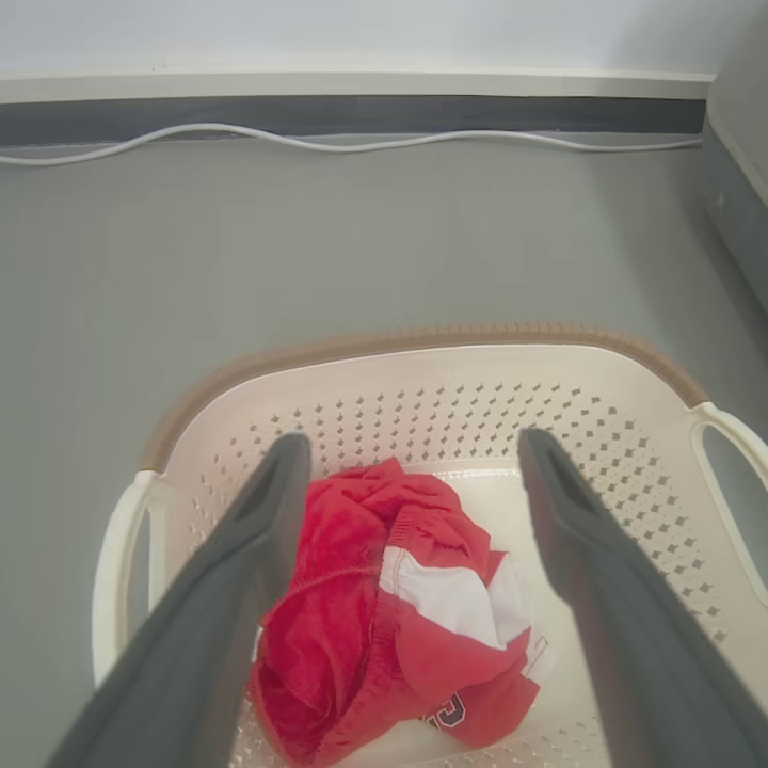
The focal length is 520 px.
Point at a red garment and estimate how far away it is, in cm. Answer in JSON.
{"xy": [395, 638], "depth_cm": 28.8}
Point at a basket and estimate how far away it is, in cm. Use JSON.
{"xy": [422, 396], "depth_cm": 33.4}
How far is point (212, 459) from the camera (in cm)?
28.6
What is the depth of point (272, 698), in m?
0.29
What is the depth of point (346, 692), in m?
0.29
